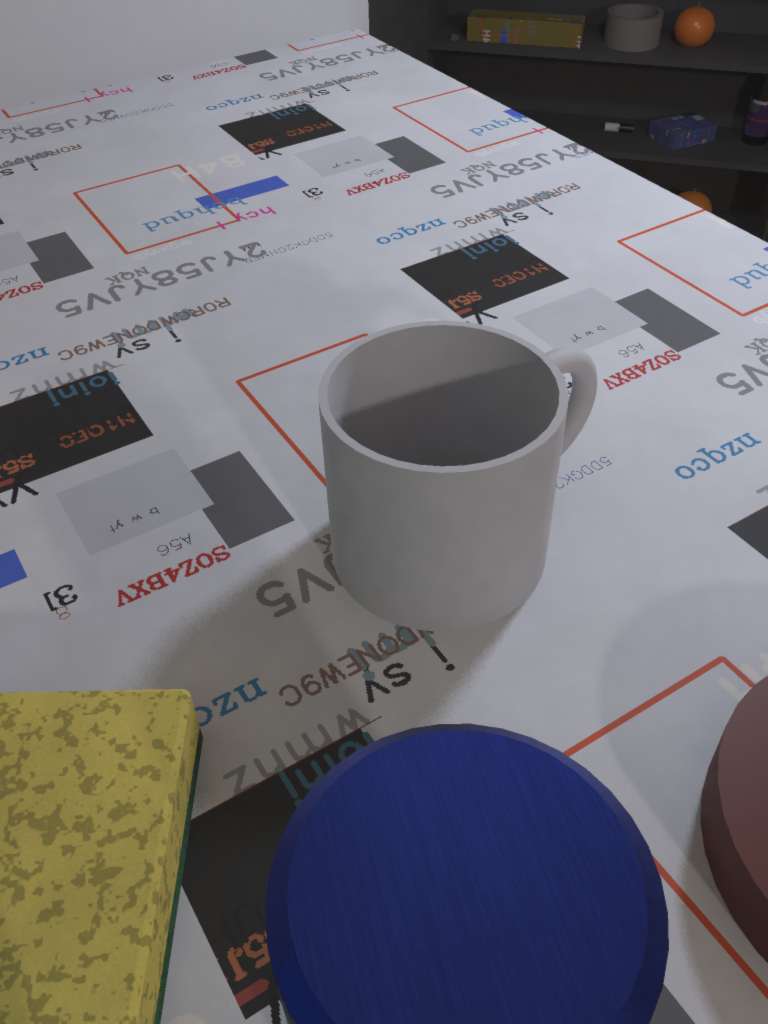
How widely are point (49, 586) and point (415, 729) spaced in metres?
0.232

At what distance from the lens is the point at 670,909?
26.9 centimetres

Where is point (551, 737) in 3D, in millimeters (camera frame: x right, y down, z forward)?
(56, 75, 310)

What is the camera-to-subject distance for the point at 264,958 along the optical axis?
0.859 feet

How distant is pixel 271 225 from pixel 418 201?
9.4 cm

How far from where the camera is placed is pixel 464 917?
148mm

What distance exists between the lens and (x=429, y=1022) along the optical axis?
137 mm

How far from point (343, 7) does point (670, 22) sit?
1.050 metres

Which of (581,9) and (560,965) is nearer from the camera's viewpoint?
(560,965)

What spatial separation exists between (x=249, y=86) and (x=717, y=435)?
504 mm

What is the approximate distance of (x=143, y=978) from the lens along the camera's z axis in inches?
9.25

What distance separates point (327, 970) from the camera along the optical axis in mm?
143

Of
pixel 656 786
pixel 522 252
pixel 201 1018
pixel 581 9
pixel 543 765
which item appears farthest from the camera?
pixel 581 9

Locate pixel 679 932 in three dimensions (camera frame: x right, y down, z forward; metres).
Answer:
(0.084, 0.119, 0.264)

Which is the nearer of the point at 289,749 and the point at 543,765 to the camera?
the point at 543,765

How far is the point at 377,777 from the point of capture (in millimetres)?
166

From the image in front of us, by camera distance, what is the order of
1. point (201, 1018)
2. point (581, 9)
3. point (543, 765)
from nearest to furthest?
point (543, 765) < point (201, 1018) < point (581, 9)

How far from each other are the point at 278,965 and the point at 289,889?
0.037 feet

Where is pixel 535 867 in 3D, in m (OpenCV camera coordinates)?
(0.025, 0.058, 0.154)

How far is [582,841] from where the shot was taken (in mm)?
157

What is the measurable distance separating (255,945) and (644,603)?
0.597ft

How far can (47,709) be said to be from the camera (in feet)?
0.954
